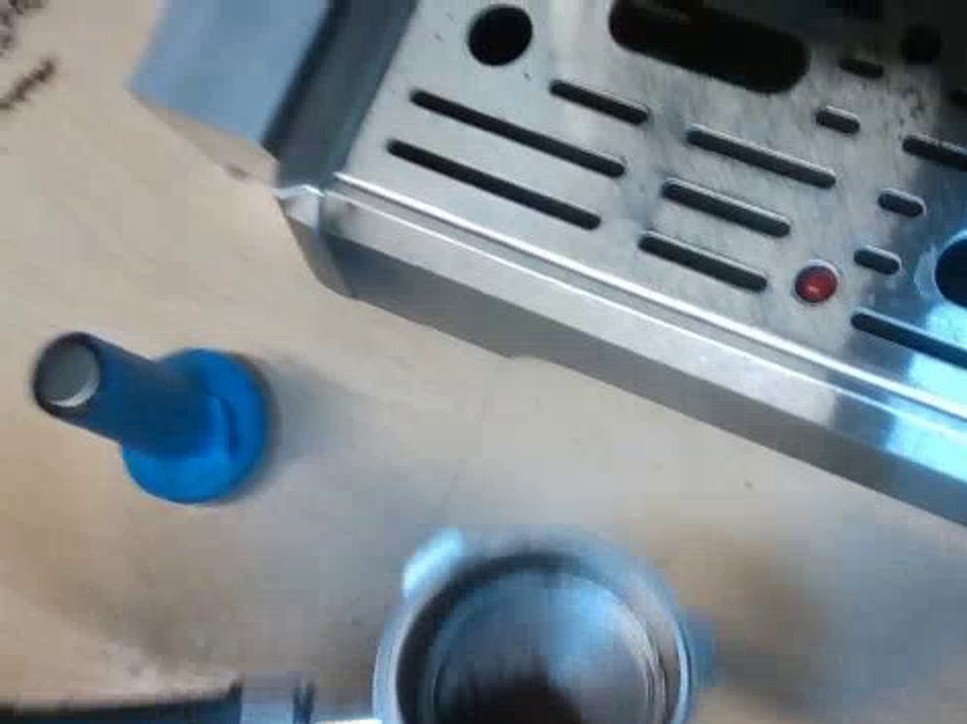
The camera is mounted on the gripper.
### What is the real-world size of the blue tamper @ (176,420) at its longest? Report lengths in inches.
2.9 in

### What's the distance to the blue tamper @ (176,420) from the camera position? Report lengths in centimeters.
37.9 cm

